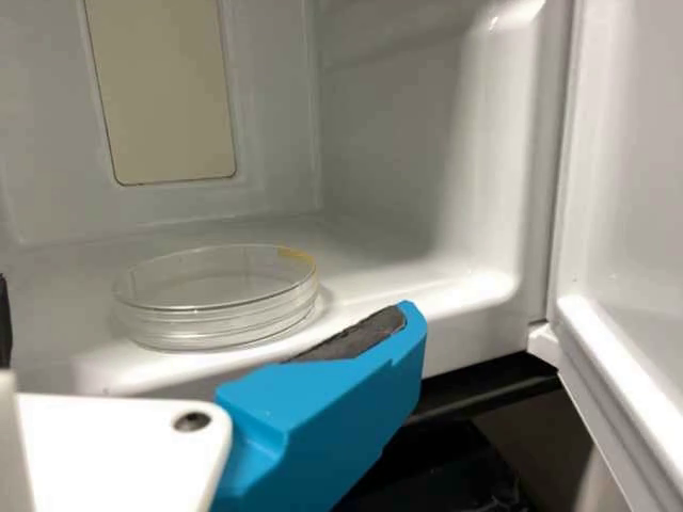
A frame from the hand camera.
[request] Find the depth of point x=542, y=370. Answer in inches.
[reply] 9 in
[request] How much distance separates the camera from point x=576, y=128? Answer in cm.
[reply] 21 cm
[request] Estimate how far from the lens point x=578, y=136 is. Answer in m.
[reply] 0.21 m
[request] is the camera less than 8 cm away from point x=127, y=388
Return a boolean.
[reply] false
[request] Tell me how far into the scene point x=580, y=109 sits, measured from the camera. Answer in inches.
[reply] 8 in
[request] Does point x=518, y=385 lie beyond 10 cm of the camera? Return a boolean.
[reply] true
